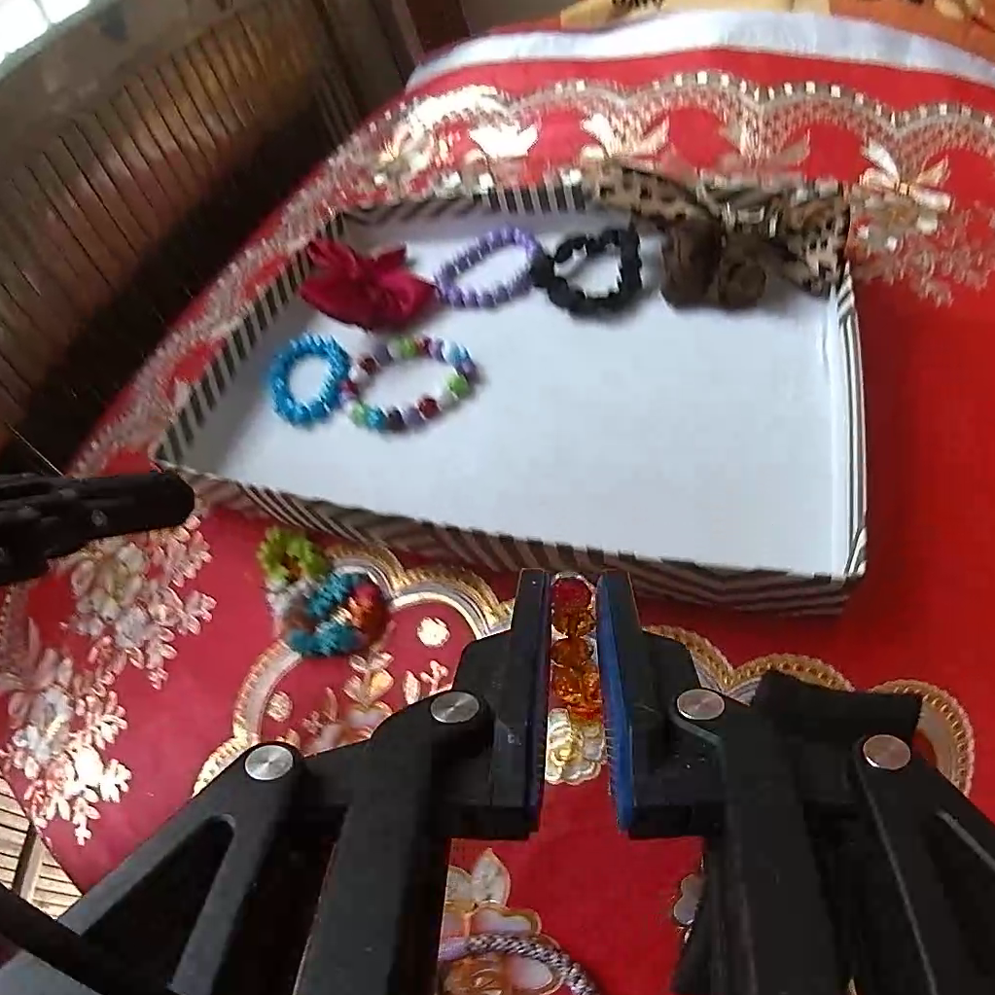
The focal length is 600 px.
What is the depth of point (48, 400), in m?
0.414
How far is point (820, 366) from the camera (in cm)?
25.8
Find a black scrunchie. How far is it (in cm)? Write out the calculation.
Location: (621, 240)
Edges: (533, 283), (640, 266)
Apparent size = √((640 − 533)² + (283 − 266)²) = 108 px
Actual size ≈ 5.9 cm
Distance = focal length × actual size ÷ apparent size = 600 × 5.9 ÷ 108 = 32.8 cm
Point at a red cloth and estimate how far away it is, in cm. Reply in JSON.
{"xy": [373, 293], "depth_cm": 33.0}
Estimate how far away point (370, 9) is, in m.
0.658
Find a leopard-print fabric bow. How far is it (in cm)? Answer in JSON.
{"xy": [725, 240], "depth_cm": 28.1}
